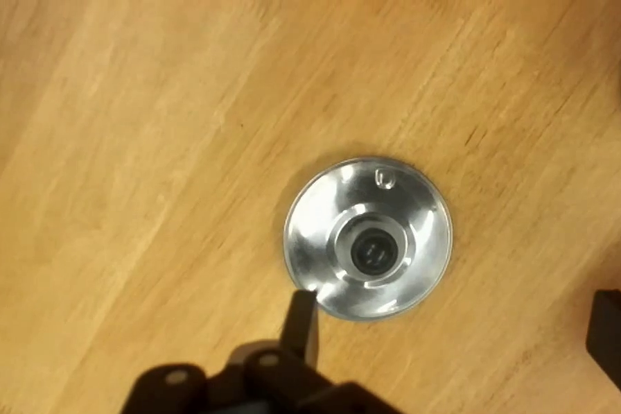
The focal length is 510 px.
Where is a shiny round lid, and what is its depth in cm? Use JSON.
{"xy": [366, 240], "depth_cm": 26.7}
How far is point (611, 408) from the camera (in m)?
0.352
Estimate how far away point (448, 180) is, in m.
0.288
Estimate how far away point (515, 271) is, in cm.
31.1
